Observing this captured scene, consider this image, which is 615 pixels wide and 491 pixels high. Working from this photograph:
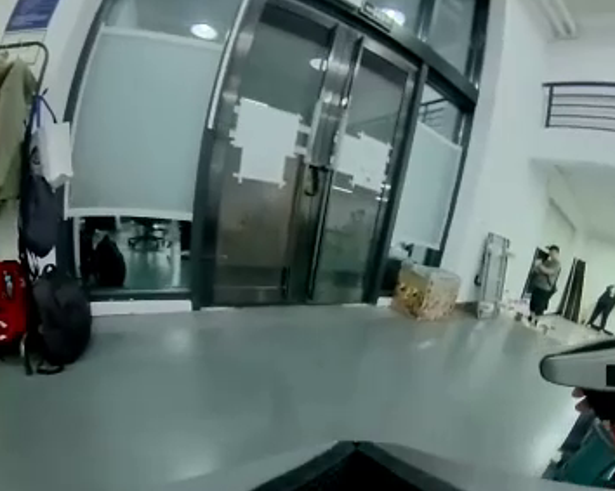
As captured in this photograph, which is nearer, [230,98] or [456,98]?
[230,98]

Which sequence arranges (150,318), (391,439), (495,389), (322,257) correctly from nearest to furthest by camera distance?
(391,439)
(495,389)
(150,318)
(322,257)

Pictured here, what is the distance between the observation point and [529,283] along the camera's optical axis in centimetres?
403.9

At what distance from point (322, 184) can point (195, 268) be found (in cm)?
118.1

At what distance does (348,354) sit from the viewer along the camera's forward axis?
59.16 inches

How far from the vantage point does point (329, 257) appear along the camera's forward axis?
7.797 ft

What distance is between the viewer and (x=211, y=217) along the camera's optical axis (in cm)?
191.5

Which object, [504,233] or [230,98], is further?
[504,233]

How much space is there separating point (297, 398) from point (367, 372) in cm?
47.8

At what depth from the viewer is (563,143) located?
2.591 metres

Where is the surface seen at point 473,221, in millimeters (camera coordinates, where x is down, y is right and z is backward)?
(-370, 1913, -2767)

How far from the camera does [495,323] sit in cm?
268.8

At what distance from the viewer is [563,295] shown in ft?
18.388

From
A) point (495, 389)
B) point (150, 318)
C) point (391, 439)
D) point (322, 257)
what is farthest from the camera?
point (322, 257)

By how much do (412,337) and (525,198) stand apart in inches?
124.96

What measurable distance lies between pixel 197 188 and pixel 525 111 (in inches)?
160.85

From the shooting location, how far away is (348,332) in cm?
186.7

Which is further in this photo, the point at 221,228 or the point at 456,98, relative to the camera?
the point at 456,98

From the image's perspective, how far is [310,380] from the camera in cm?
118.5

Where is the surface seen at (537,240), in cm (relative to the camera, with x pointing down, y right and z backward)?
(-33.3, 409.9, -375.6)

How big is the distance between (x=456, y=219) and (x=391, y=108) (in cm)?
148.0

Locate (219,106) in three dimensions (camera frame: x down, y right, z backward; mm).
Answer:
(-964, -608, -1793)

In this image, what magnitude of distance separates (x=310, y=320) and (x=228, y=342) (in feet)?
2.387
